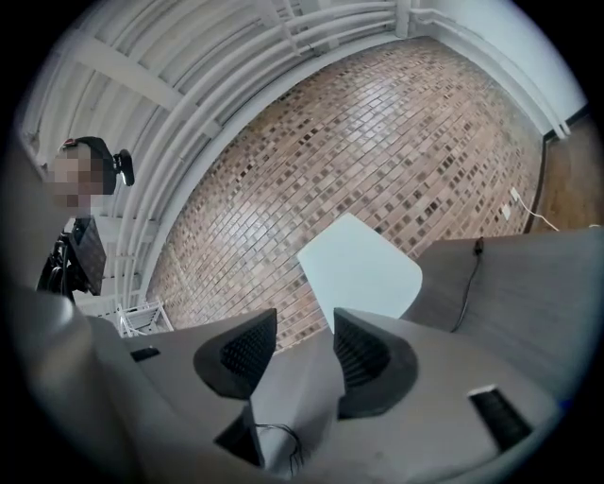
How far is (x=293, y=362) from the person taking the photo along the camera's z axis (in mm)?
580

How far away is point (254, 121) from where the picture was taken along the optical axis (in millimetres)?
1036

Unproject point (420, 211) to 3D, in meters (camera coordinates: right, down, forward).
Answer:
(0.700, -0.169, 0.696)

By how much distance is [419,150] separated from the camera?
2.235 ft

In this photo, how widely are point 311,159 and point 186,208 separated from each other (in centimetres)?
139.2

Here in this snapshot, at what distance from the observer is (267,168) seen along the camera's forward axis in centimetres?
97.9

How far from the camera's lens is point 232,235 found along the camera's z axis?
106.4 cm

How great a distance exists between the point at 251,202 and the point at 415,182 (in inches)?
44.10

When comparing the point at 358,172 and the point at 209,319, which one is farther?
the point at 209,319

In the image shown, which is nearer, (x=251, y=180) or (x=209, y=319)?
(x=251, y=180)

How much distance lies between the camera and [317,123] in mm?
874

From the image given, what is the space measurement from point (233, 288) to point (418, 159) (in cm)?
163.8

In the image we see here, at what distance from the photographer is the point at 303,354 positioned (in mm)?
596

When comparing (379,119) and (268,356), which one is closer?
(268,356)

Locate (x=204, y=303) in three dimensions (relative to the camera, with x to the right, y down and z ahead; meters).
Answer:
(-0.985, 0.642, 1.188)

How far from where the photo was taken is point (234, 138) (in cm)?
109.4

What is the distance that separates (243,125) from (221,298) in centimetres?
160.5

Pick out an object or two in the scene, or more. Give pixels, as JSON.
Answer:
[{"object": "lamp shade", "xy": [363, 267]}]
